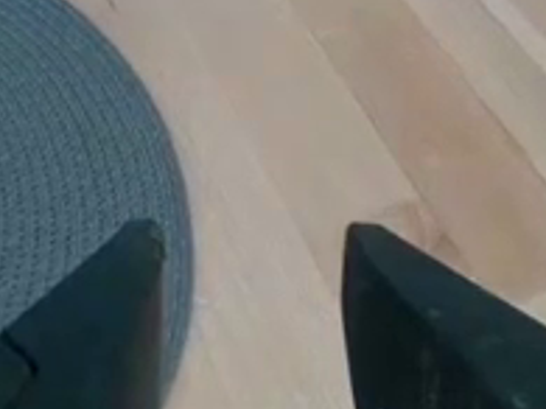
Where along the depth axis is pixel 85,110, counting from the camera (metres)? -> Depth: 0.341 m.
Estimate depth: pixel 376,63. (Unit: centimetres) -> Depth: 37.8 cm.
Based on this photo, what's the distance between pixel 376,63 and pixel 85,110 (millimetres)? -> Straight line: 122 mm.
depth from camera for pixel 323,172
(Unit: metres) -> 0.338 m.
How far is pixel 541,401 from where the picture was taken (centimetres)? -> It's 6.9 cm away.
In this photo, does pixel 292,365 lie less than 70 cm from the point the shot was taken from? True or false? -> True.
